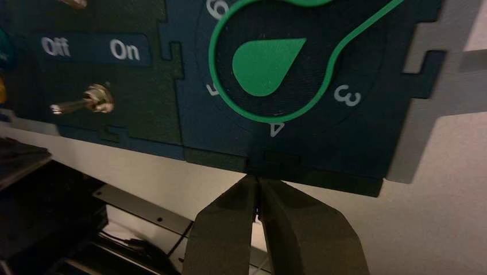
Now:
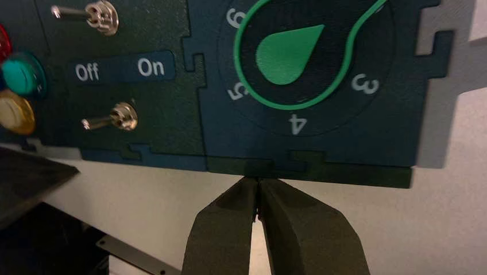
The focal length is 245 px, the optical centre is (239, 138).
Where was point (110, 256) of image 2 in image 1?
[107, 206]
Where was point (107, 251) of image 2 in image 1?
[103, 201]
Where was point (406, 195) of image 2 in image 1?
hidden
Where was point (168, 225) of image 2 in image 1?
[155, 164]
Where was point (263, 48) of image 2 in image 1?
moved
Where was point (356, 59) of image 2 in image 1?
moved
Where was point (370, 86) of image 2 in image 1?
moved
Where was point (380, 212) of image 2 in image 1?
hidden
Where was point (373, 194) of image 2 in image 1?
hidden
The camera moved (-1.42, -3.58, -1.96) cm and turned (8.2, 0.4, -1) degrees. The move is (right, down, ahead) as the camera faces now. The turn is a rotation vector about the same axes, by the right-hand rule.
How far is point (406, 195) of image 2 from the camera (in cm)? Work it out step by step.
Same point in image 1: hidden, so can't triangulate
Estimated depth ≈ 19.0 cm
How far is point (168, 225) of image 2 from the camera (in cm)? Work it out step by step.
Same point in image 1: (155, 164)
Lens distortion: small
Without the rotation = (155, 164) rotated by (-8.2, -0.4, 1) degrees = (150, 199)
Shift in y = 199 - 225 = -26 px
Pixels from centre = 199 - 138 = 61 px
Depth = (focal length · move down - pixels from centre · move ahead) / shift = (245 · (-3.58) - 61 · (-1.96)) / (-26) = (-877.1 - (-119.56)) / (-26) = -757.54 / (-26) = 29.1 cm
